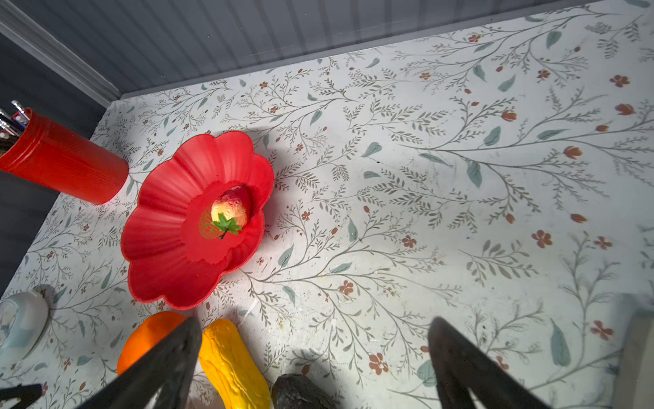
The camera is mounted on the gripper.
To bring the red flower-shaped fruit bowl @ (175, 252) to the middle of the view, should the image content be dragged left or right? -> right
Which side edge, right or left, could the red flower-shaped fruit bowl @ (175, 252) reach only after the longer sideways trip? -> right
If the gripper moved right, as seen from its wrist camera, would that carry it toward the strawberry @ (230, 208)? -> no
